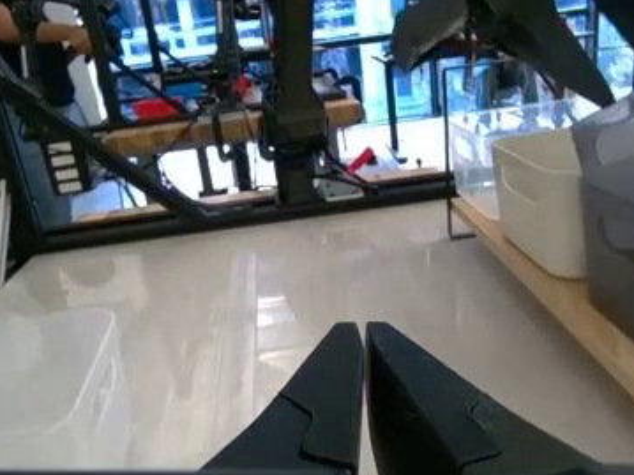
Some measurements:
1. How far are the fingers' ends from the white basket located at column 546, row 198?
34.6 cm
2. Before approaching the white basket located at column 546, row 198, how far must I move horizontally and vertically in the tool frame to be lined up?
15.0 cm to the right, then 4.8 cm down
